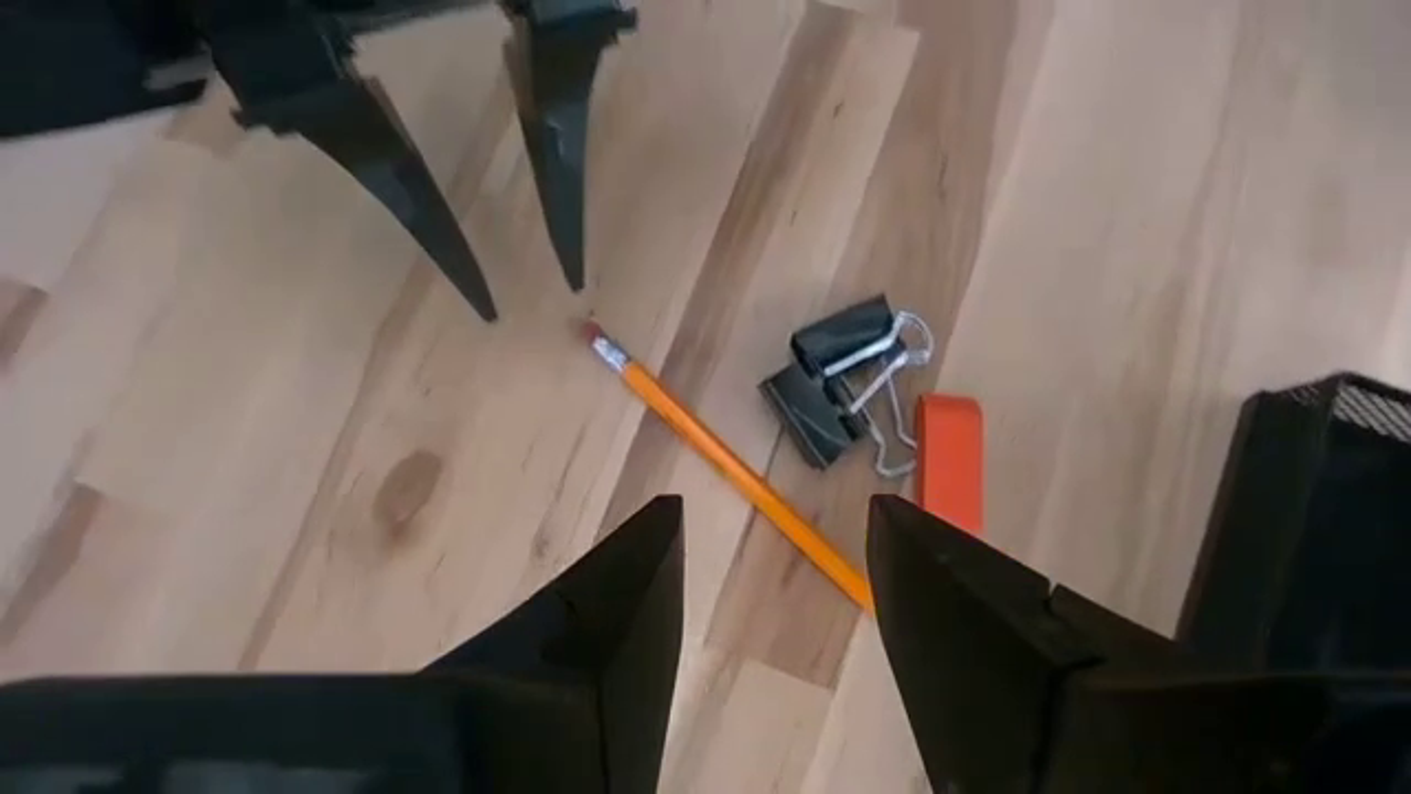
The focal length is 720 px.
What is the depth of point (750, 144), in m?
0.26
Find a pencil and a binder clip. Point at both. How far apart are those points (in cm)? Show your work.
Pencil: at (653, 395), depth ≈ 23.9 cm
Binder clip: at (854, 345), depth ≈ 23.0 cm
Gap in the image plane ≈ 6.7 cm
Depth gap = 23.9 - 23.0 = 0.9 cm
Total distance = √(gap in the image plane² + depth gap²) = √(6.7² + 0.9²) = 6.8 cm
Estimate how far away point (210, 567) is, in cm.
23.8
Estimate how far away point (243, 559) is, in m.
0.24
